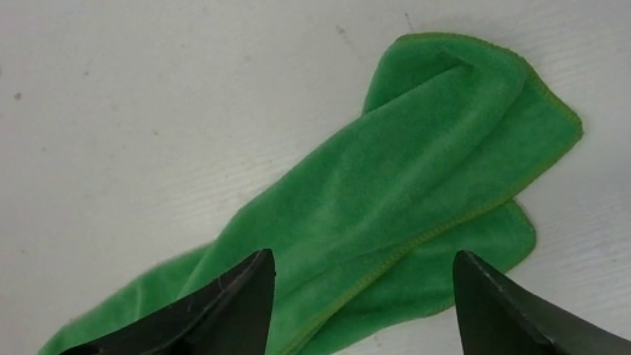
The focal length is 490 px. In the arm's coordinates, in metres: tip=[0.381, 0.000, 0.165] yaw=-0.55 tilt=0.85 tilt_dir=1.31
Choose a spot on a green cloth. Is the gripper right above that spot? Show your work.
Green cloth: pixel (364, 225)
Where the gripper would land: (439, 217)
Gap right in the image ~ -0.041 m
Gap up in the image ~ -0.005 m
Image right, in the arm's axes = (cos(yaw), sin(yaw)) = (cos(-0.55), sin(-0.55)) = (0.853, -0.523)
Image up, in the arm's axes = (-sin(yaw), cos(yaw)) = (0.523, 0.853)
Move = gap right * image right + gap up * image up = -0.041 * (0.853, -0.523) + (-0.005) * (0.523, 0.853) = (-0.038, 0.017) m
New position = tip + move = (0.381, 0.000) + (-0.038, 0.017) = (0.343, 0.017) m
Length of the move = sqrt((-0.038)**2 + 0.017**2) = 0.042 m
Lined up (within 0.02 m)? 0.042 >= 0.02, so no
